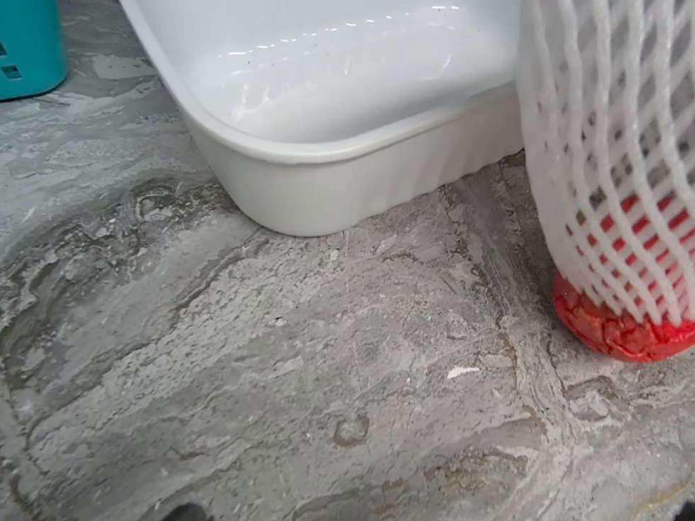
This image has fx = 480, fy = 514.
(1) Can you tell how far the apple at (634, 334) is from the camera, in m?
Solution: 0.172 m.
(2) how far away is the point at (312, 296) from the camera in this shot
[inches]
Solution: 8.7 in.
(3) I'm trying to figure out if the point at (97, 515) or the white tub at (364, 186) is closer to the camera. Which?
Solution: The point at (97, 515).
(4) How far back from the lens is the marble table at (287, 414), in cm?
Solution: 19.1 cm.
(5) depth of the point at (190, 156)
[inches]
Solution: 10.4 in.
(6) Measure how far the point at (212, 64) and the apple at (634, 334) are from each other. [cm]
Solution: 25.6 cm.
